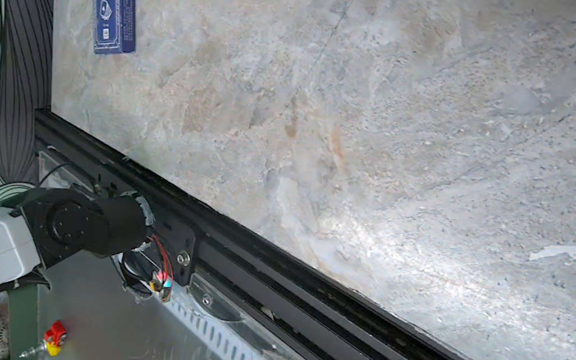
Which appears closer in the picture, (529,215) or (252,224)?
(529,215)

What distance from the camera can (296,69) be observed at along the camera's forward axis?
1.063 feet

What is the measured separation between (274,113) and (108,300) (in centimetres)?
37.9

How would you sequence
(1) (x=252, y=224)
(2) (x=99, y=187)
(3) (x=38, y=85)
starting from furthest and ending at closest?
(3) (x=38, y=85) > (2) (x=99, y=187) > (1) (x=252, y=224)

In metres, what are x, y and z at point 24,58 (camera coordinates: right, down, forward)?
(-0.416, -0.183, 0.538)

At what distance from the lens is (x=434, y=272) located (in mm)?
288

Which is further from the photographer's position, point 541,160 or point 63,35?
point 63,35

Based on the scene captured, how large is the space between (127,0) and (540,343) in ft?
1.490

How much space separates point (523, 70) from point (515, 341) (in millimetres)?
153

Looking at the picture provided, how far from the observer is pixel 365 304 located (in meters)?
0.322

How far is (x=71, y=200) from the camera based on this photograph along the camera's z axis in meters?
0.337

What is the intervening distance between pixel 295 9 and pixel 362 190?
0.469 feet

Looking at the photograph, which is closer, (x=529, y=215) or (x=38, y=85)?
(x=529, y=215)

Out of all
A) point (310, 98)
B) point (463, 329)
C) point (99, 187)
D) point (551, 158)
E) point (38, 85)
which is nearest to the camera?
point (551, 158)

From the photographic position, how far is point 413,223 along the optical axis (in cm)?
29.1

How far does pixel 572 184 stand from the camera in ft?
0.815

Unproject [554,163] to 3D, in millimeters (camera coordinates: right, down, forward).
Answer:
(143, -7, 252)

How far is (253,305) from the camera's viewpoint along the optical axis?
37.4 cm

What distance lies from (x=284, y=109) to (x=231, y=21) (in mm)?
94

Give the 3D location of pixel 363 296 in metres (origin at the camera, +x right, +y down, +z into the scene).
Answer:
(0.056, 0.087, 0.315)

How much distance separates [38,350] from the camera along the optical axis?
0.635 meters

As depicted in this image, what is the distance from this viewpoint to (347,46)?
30.2 centimetres

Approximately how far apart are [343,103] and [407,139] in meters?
0.052
